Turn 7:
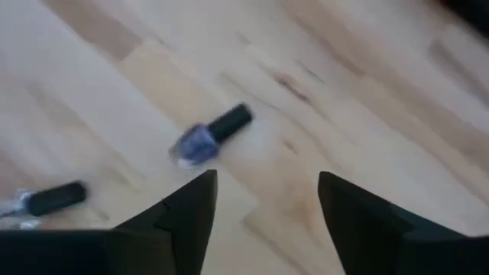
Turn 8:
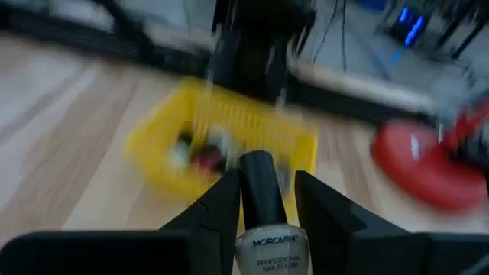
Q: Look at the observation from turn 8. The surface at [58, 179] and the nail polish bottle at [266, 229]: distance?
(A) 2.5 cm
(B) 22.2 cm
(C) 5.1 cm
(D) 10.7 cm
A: (B) 22.2 cm
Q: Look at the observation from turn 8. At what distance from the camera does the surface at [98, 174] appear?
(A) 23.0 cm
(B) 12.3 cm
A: (A) 23.0 cm
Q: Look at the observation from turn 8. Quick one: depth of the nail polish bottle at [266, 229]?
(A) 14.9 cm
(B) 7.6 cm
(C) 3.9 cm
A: (B) 7.6 cm
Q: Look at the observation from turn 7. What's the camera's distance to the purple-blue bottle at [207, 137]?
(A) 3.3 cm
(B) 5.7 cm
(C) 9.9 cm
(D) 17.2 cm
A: (D) 17.2 cm
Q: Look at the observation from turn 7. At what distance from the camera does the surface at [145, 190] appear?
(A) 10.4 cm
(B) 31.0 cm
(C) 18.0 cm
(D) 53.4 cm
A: (C) 18.0 cm
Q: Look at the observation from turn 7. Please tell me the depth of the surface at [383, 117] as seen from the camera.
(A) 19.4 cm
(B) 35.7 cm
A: (A) 19.4 cm
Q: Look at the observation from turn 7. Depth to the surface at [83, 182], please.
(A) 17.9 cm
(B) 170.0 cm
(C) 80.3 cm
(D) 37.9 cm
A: (A) 17.9 cm
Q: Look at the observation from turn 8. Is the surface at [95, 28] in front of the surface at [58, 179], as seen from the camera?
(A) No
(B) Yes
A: (A) No
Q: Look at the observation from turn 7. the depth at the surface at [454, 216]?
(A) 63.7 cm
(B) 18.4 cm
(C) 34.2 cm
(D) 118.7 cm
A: (B) 18.4 cm
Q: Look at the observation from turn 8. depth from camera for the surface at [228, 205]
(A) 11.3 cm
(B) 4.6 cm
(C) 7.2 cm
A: (C) 7.2 cm
